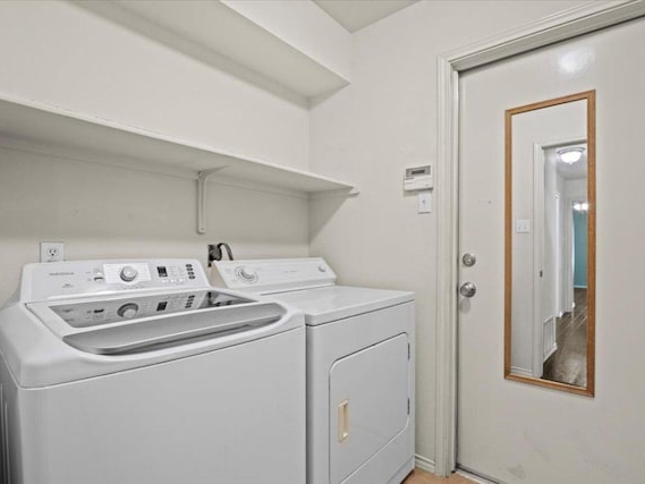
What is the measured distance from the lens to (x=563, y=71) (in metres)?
1.49

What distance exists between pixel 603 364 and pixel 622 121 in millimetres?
1033

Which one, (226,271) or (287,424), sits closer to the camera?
(287,424)

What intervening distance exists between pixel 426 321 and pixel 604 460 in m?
0.90

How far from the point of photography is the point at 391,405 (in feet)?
5.04

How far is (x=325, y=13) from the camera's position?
1.97 meters

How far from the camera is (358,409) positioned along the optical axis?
1.34 meters

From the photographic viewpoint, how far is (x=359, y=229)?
2071mm

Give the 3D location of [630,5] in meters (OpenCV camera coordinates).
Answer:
(1.22, -0.94, 1.27)

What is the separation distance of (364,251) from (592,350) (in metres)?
1.19

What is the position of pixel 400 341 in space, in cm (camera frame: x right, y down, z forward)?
(38, 49, 161)

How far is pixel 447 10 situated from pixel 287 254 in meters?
1.66

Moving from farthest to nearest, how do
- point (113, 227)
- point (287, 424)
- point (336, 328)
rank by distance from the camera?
point (113, 227) > point (336, 328) > point (287, 424)

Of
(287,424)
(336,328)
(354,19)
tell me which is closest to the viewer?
(287,424)

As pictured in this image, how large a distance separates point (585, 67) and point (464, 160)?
621mm

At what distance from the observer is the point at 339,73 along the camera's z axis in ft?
6.69

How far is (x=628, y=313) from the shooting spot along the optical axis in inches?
52.2

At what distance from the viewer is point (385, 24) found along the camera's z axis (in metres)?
1.98

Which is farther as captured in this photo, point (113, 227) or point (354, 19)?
point (354, 19)

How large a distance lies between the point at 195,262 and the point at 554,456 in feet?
6.11

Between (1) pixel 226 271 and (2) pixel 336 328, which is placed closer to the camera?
(2) pixel 336 328

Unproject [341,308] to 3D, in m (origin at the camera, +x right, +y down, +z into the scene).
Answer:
(0.08, 0.26, 1.27)

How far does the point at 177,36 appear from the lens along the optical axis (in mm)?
1671
